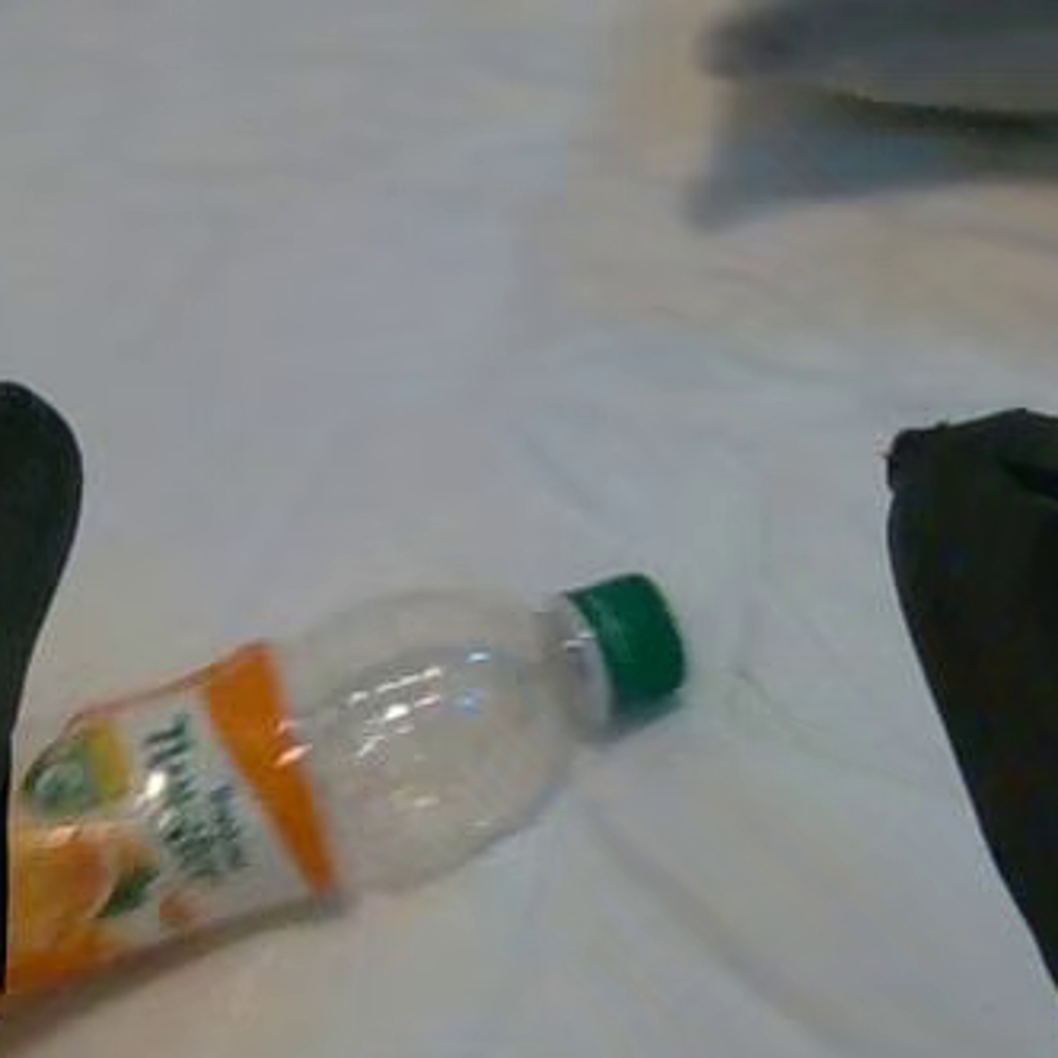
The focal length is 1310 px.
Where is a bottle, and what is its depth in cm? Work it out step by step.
Location: (352, 756)
Edge pixels: (289, 640), (364, 891)
Size in the image = √((364 - 289)² + (891 - 640)²) = 262 px
True size ≈ 5.7 cm
Depth = focal length × true size / size in the image = 1310 × 5.7 / 262 = 28.5 cm
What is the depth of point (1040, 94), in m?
0.377
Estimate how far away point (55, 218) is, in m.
0.501
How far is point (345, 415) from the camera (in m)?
0.390
